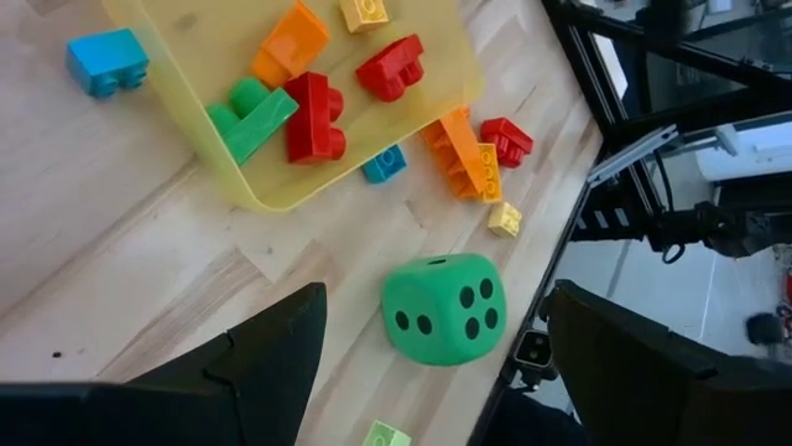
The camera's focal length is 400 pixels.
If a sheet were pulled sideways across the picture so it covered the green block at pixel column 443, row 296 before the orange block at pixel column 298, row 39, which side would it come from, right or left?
Right
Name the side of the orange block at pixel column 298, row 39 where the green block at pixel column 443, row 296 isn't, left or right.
Left
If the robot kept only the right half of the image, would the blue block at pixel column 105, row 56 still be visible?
No
